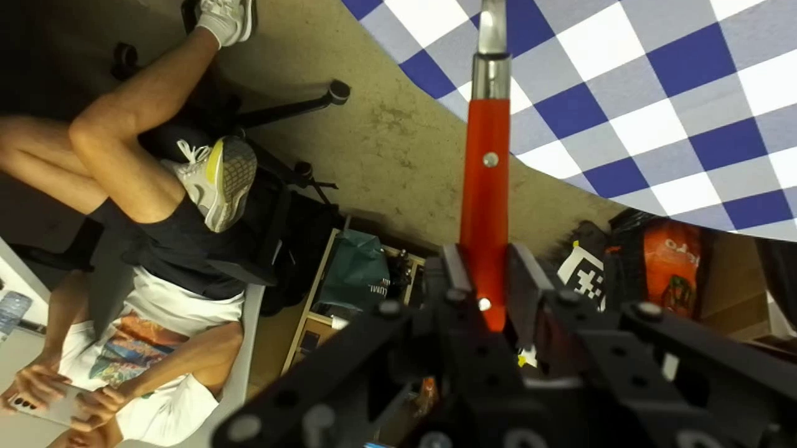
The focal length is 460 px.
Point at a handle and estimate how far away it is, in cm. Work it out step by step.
Pixel: (485, 180)
Edge pixels: (461, 214), (507, 215)
Span in pixels = √((507 - 461)² + (215 - 214)²) = 46 px
Physical span ≈ 1.6 cm
Depth = focal length × physical span / span in pixels = 460 × 1.6 / 46 = 16.0 cm
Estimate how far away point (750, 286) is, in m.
1.279
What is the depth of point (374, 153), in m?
1.525
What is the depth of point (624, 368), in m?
0.093
